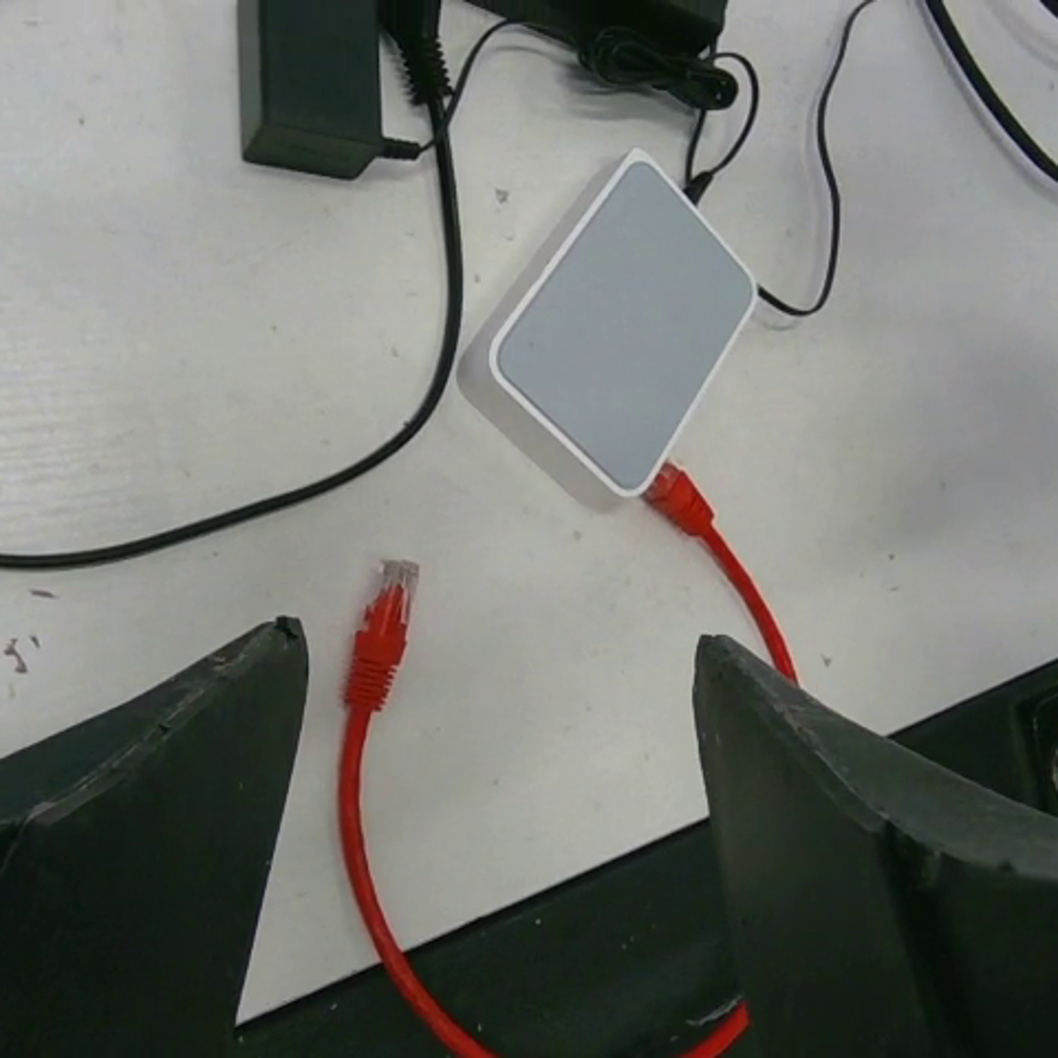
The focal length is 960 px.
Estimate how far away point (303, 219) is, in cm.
27.9
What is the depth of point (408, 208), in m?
0.297
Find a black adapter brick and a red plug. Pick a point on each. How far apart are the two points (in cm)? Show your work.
Black adapter brick: pixel (329, 104), depth ≈ 25.8 cm
Red plug: pixel (380, 644), depth ≈ 27.5 cm
Difference across the image ≈ 14.9 cm
Depth difference = 27.5 − 25.8 = 1.7 cm
Straight-line distance = √(difference across the image² + depth difference²) = √(14.9² + 1.7²) = 15.0 cm
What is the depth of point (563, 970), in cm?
30.2
